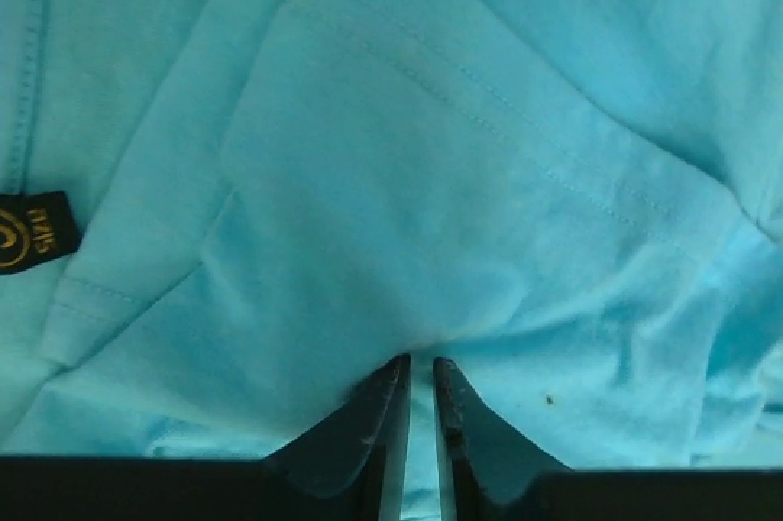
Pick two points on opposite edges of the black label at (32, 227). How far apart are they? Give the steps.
Physical span ≈ 1.5 cm
Edge pixels: (31, 195), (34, 266)
Span in pixels = √((34 - 31)² + (266 - 195)²) = 71 px
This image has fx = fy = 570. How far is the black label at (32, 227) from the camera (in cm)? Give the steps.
Distance = focal length · physical span / span in pixels = 570 · 1.5 / 71 = 12.0 cm
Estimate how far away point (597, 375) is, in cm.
16.6
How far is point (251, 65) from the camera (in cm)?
11.5
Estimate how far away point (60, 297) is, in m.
0.121
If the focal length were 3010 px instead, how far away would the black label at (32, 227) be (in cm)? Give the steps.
Distance = focal length · physical span / span in pixels = 3010 · 1.5 / 71 = 63.6 cm
